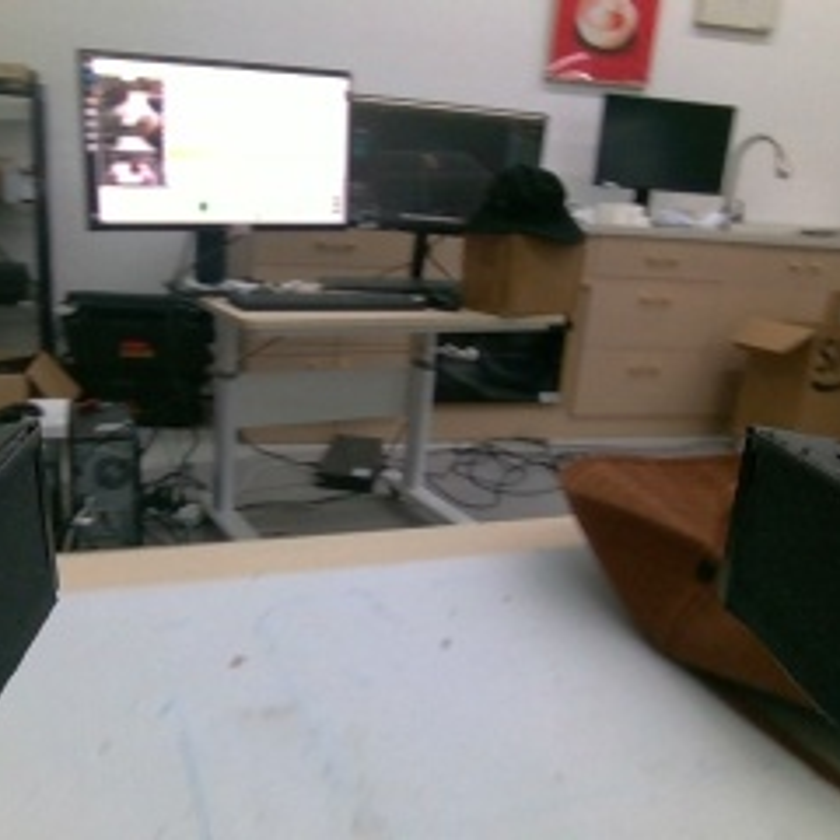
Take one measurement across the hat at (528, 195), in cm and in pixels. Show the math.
Physical size ≈ 15.0 cm
Edges: (525, 231), (532, 165)
Size in the image = √((532 − 525)² + (231 − 165)²) = 66 px
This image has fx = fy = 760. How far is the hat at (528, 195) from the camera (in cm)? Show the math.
Depth = focal length × physical size / size in the image = 760 × 15.0 / 66 = 172.7 cm
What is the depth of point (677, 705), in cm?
36.4
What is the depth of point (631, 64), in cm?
333.0
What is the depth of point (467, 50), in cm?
317.6
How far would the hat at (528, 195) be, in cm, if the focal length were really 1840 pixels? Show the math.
Depth = focal length × physical size / size in the image = 1840 × 15.0 / 66 = 418.2 cm
